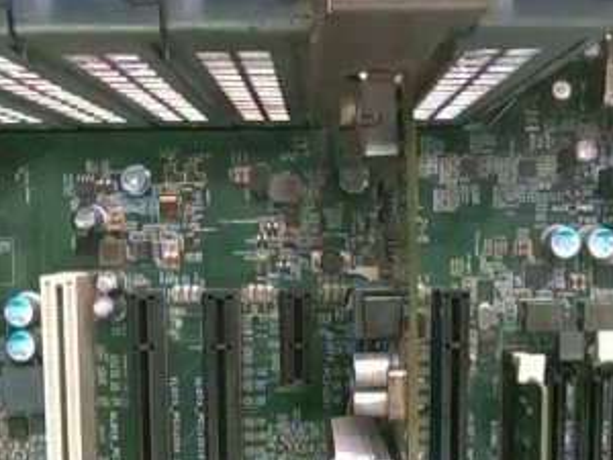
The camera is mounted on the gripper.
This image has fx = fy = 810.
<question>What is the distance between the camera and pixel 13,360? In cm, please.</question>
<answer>21.6 cm</answer>
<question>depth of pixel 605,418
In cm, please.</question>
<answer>21.4 cm</answer>
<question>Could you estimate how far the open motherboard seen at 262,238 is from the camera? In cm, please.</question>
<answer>21.8 cm</answer>
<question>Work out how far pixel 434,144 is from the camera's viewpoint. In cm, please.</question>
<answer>21.7 cm</answer>
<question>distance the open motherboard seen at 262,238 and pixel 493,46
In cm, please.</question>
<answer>10.7 cm</answer>
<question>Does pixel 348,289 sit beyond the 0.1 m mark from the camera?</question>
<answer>yep</answer>
